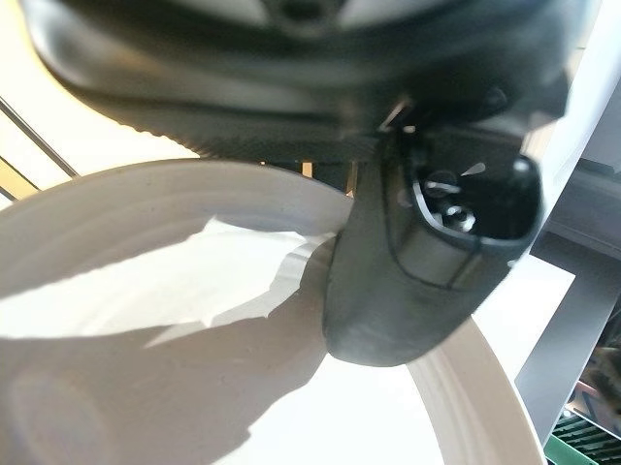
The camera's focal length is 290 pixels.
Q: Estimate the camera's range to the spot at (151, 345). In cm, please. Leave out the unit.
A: 11.1
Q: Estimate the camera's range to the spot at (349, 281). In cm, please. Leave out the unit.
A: 7.9
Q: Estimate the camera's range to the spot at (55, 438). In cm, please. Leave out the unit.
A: 9.0
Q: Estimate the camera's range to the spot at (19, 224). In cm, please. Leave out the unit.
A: 8.1
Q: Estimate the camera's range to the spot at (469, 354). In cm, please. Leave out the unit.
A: 11.2
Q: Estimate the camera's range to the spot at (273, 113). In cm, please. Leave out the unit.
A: 6.3
